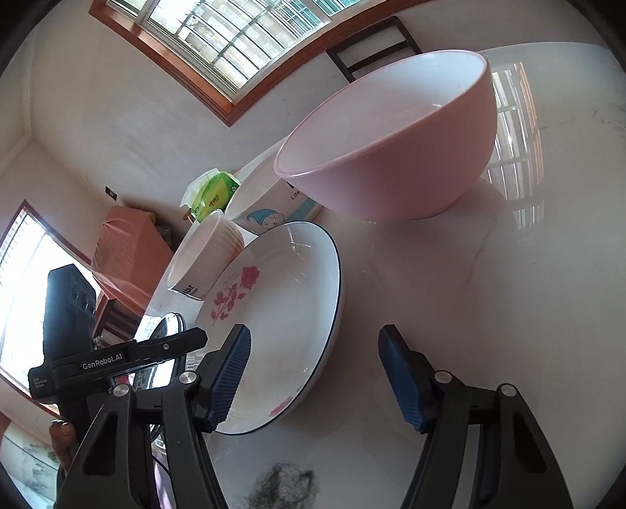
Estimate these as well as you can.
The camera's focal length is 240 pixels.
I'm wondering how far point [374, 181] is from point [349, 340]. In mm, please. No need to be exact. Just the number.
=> 90
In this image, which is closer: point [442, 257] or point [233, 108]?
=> point [442, 257]
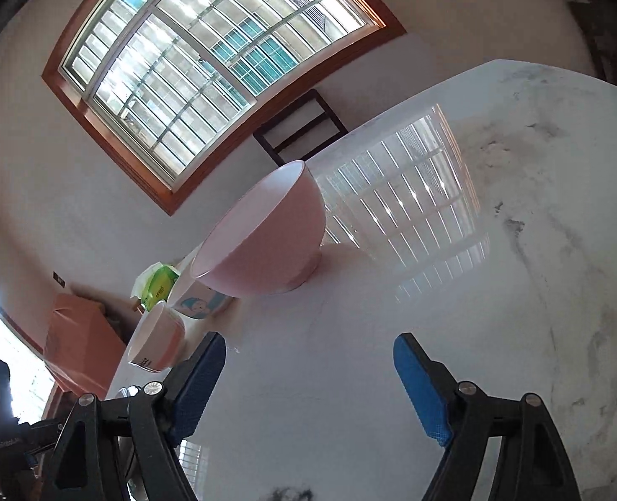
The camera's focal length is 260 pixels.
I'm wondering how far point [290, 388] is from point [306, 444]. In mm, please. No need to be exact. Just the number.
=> 47
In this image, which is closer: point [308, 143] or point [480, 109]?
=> point [480, 109]
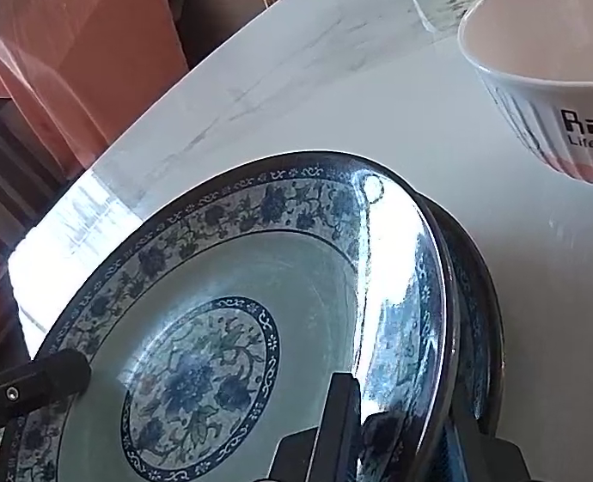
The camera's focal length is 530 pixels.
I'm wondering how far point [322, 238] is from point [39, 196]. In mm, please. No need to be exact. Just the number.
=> 2749
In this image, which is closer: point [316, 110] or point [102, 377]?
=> point [102, 377]
